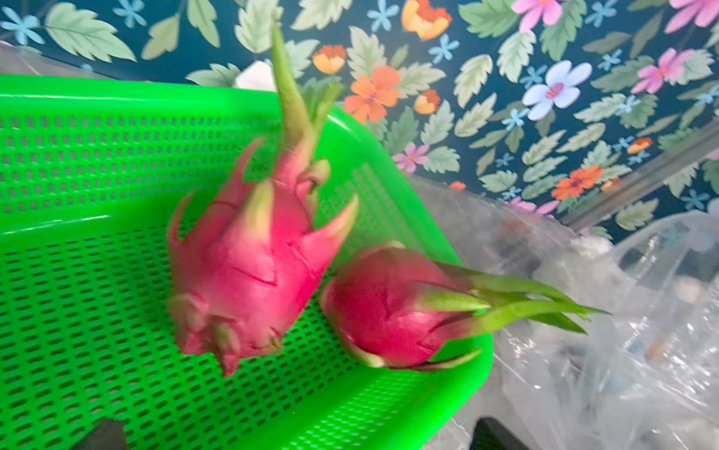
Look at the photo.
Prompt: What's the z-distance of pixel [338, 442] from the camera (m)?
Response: About 0.219 meters.

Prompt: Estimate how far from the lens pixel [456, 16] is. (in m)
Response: About 0.441 meters.

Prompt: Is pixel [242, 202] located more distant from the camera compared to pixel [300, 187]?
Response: No.

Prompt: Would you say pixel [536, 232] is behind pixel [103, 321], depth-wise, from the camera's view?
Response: Yes.

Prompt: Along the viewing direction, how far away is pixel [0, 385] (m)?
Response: About 0.179 meters.

